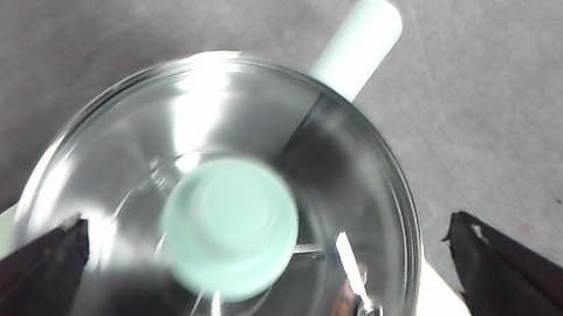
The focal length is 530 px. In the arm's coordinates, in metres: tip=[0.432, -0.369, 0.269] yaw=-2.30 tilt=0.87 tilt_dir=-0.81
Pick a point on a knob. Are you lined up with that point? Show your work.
Knob: pixel (228, 226)
Where the gripper would land if lowered vertically: (253, 285)
Offset right in the picture ≈ -0.011 m
Offset up in the picture ≈ 0.015 m
Picture right, in the arm's axes = (cos(yaw), sin(yaw)) = (cos(-2.30), sin(-2.30)) = (-0.666, -0.746)
Picture up, in the arm's axes = (-sin(yaw), cos(yaw)) = (0.746, -0.666)
Move = offset right * picture right + offset up * picture up = -0.011 * (-0.666, -0.746) + 0.015 * (0.746, -0.666) = (0.019, -0.002) m
Goal = tip + move = (0.432, -0.369) + (0.019, -0.002) = (0.451, -0.371) m
Length of the move = sqrt(0.019^2 + (-0.002)^2) = 0.019 m
Lined up (within 0.02 m)? 0.019 < 0.02, so yes
